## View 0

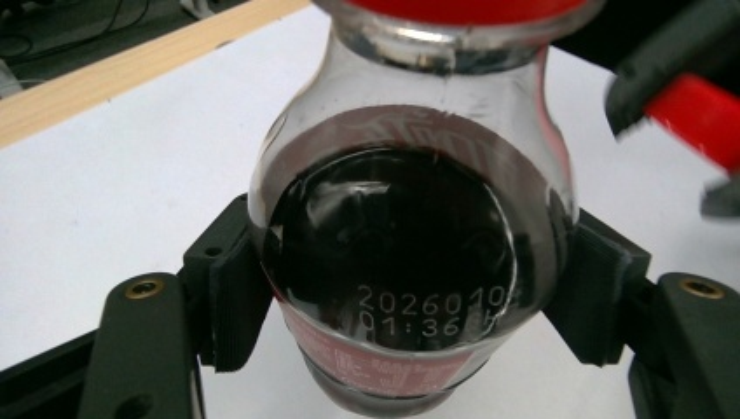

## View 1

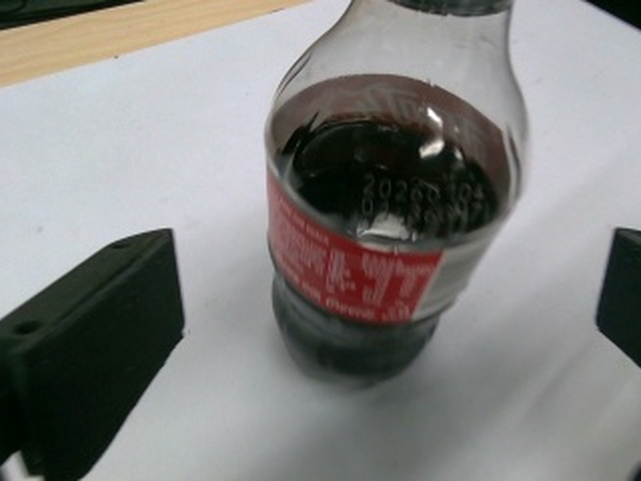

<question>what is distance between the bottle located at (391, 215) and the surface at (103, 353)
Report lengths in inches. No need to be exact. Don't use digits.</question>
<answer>Three inches</answer>
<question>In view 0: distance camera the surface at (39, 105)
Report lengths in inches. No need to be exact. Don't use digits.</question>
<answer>Fourteen inches</answer>
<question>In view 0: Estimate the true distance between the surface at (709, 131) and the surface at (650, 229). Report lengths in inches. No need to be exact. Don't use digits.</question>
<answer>Ten inches</answer>
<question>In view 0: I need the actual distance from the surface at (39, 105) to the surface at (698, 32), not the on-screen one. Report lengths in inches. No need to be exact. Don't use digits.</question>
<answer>Nineteen inches</answer>
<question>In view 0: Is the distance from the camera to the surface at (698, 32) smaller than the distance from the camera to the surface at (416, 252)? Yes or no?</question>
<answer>No</answer>
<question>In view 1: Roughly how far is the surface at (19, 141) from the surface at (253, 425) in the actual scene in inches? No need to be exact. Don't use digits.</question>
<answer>Seven inches</answer>
